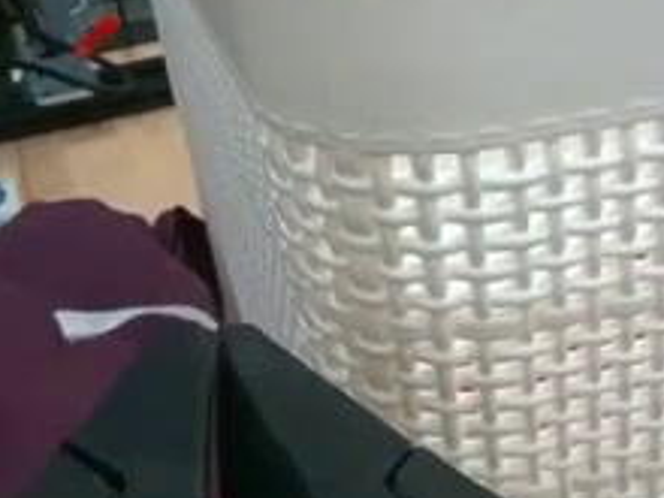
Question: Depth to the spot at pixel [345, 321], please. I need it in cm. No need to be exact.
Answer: About 12 centimetres.

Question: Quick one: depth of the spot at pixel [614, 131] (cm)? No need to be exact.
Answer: Depth: 11 centimetres.

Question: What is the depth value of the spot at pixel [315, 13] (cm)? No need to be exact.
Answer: It's roughly 10 centimetres from the lens.

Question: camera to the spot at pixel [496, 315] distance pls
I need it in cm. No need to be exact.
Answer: I'd estimate 12 centimetres.

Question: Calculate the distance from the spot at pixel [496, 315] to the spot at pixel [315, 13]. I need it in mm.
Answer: approx 43 millimetres

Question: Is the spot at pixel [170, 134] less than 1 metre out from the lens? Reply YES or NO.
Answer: YES

